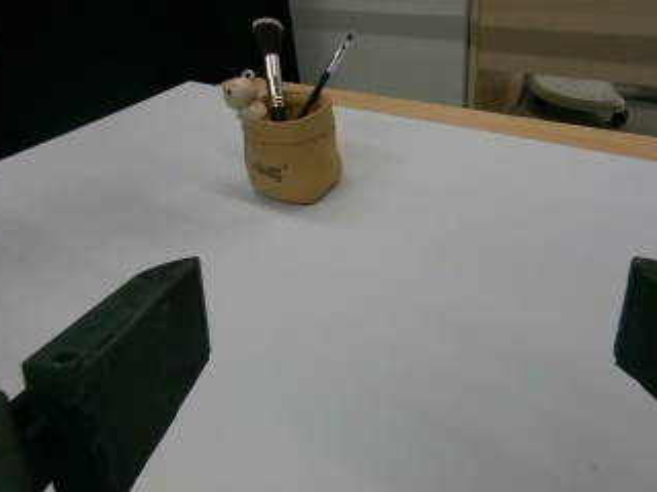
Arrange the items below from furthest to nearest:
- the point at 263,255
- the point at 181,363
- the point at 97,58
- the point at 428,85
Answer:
the point at 428,85 → the point at 97,58 → the point at 263,255 → the point at 181,363

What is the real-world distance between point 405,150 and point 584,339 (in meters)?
0.26

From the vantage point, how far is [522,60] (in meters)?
1.39

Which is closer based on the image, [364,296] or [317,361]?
[317,361]

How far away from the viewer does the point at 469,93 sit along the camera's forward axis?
1.51m

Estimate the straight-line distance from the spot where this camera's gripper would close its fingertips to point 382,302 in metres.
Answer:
0.18

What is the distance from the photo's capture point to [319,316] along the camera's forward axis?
11.20 inches

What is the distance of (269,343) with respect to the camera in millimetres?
273

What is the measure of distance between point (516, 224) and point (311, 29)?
1.54 metres

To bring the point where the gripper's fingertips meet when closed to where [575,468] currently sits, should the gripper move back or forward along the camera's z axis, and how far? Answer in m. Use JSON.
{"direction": "forward", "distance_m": 0.076}

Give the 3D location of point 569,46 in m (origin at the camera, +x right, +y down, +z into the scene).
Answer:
(0.731, -0.608, 1.280)

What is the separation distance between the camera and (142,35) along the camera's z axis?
3.931 ft

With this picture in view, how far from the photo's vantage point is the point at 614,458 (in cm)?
18.7

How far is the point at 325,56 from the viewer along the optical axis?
1.67 meters

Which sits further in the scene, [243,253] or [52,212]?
[52,212]

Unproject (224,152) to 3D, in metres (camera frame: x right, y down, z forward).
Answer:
(-0.111, -0.102, 0.497)

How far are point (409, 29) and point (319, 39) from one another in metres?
0.35

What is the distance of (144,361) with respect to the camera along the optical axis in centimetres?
7.1

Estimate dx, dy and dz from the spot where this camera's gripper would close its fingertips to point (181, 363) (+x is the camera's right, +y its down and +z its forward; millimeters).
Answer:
(-45, 15, -29)

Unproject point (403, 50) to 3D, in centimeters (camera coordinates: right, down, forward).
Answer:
(26.2, -68.0, 152.3)

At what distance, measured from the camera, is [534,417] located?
0.685 feet

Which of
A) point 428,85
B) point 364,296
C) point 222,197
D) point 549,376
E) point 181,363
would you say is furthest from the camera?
point 428,85

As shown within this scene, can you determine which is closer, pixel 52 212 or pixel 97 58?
pixel 52 212

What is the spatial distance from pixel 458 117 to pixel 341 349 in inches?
14.85

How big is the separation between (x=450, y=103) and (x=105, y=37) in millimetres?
1060

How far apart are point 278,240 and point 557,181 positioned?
0.789ft

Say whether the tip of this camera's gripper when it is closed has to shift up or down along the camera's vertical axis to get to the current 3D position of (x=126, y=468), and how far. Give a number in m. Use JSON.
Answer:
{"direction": "down", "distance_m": 0.026}
